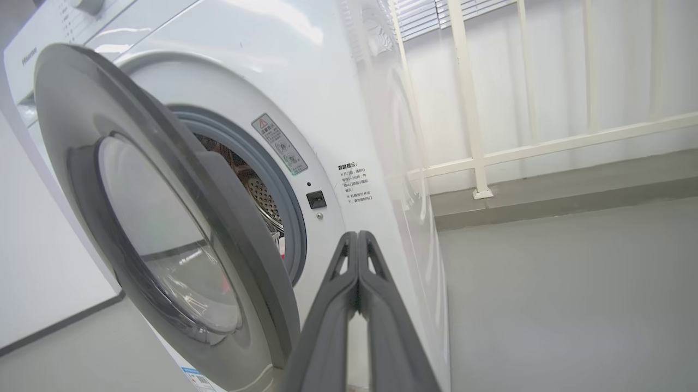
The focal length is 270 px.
the camera and the spot at pixel (330, 66) less than 8 inches apart? Reply YES or NO.
=> NO
How far does the spot at pixel (599, 162) sit from the spot at pixel (330, 66)?
=> 51.0 inches
Pick the nearer of the spot at pixel (505, 238) and the spot at pixel (293, 101).
=> The spot at pixel (293, 101)
The spot at pixel (293, 101) and the spot at pixel (571, 353): distance?
=> 26.5 inches
